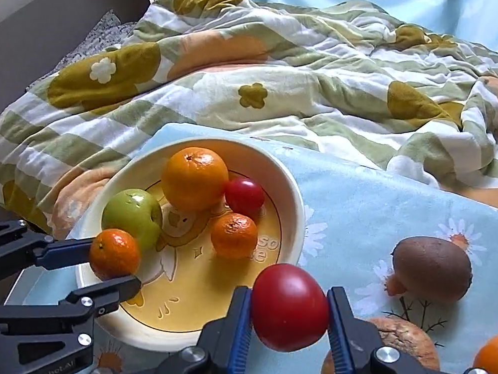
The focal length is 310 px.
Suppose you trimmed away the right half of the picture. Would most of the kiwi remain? No
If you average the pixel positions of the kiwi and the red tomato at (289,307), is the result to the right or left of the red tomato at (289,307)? Right
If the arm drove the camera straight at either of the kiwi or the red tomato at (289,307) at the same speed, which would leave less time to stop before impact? The red tomato
